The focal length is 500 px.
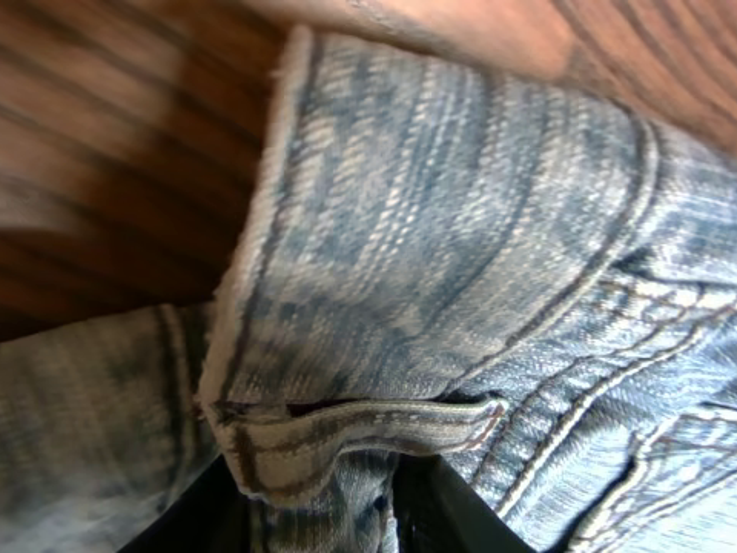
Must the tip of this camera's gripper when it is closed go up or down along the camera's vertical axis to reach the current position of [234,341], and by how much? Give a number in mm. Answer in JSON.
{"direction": "up", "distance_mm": 24}

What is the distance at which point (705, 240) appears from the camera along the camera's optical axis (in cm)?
9.8

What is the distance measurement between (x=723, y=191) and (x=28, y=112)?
0.12m

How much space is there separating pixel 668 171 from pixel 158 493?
0.333 feet

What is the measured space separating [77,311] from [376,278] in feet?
0.16

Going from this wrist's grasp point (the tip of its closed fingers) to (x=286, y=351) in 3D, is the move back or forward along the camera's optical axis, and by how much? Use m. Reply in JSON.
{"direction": "back", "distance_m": 0.017}

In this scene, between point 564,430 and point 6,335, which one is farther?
point 564,430

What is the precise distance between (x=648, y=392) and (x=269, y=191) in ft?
0.32

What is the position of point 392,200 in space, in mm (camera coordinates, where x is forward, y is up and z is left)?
(71, 11, -3)

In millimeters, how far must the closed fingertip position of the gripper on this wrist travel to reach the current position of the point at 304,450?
16

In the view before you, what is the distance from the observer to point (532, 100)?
77 millimetres

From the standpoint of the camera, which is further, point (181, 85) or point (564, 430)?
point (564, 430)

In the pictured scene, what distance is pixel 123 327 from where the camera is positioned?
0.07 m

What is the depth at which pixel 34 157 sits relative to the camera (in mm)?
65

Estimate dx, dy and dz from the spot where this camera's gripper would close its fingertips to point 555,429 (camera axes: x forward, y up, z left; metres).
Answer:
(0.017, 0.001, -0.048)

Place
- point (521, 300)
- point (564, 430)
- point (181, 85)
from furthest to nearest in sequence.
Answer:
1. point (564, 430)
2. point (521, 300)
3. point (181, 85)

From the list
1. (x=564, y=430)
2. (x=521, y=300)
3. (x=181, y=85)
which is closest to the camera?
(x=181, y=85)

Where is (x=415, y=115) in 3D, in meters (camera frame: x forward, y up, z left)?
(0.069, 0.022, -0.006)

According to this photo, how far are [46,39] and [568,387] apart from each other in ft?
0.36

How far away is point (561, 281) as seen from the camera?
0.294 feet

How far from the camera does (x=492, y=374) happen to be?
9.9 centimetres

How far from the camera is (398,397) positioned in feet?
0.30

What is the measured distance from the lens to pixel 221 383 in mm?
76

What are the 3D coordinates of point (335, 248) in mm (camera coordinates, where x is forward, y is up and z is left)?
(71, 4, 5)

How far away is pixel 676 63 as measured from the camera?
0.306 ft
